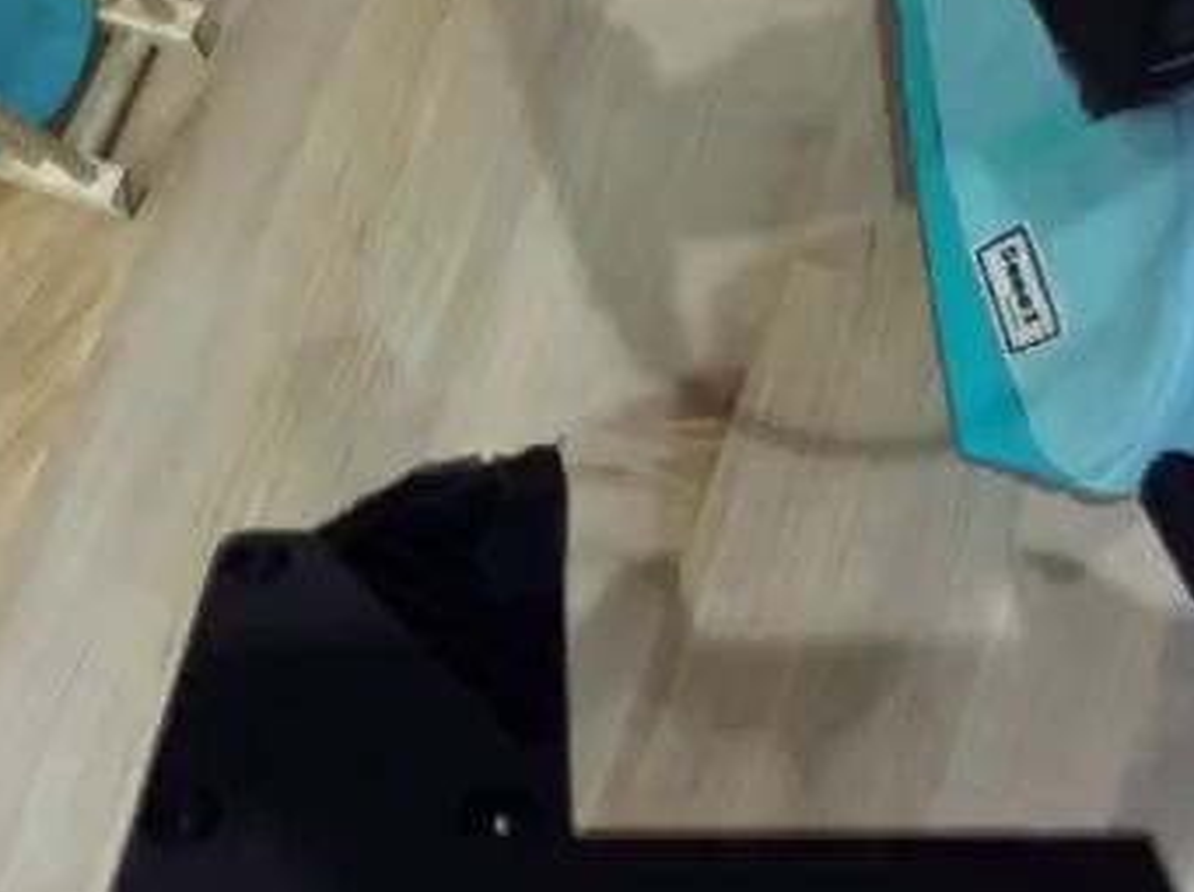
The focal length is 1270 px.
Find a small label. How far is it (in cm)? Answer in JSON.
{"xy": [1013, 274], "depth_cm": 35.1}
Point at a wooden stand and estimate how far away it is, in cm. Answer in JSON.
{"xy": [47, 162], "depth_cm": 45.2}
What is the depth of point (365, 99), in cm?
46.3
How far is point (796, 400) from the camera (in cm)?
40.2
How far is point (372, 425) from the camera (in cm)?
43.1
